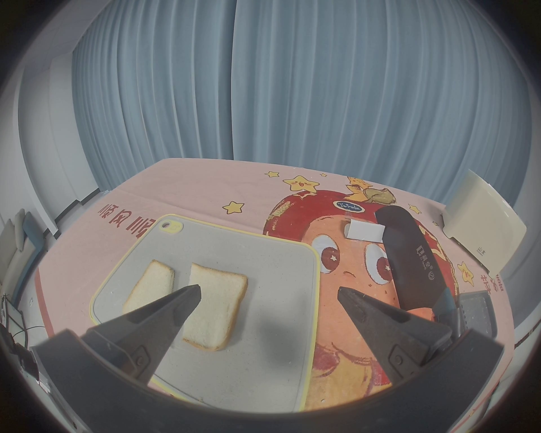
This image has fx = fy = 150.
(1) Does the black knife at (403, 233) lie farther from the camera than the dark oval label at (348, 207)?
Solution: nope
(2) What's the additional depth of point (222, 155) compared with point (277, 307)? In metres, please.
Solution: 0.791 meters
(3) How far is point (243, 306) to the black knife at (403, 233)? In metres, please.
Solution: 0.209 meters
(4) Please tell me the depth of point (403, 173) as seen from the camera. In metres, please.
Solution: 0.747 meters
